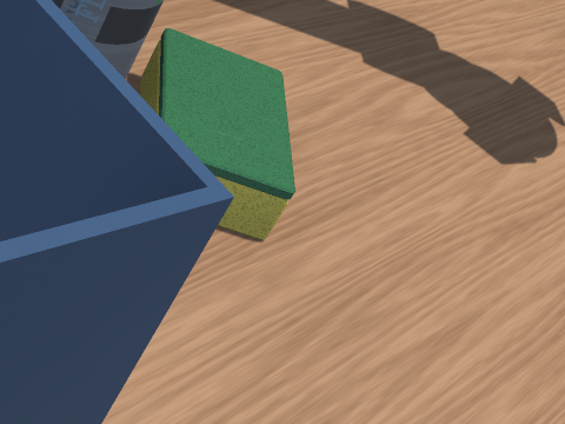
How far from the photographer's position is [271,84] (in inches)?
23.44

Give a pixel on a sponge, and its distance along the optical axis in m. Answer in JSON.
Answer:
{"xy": [226, 124], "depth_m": 0.551}

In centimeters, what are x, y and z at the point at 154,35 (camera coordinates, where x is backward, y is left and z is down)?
(-64.3, 6.6, -9.2)

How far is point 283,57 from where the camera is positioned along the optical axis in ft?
2.263

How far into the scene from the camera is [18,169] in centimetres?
30.6

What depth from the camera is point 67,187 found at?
0.295 meters

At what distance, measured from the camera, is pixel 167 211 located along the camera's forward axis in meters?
0.253

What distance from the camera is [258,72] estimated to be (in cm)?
59.8

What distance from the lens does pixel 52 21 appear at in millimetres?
287

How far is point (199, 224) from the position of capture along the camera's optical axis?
0.871 feet
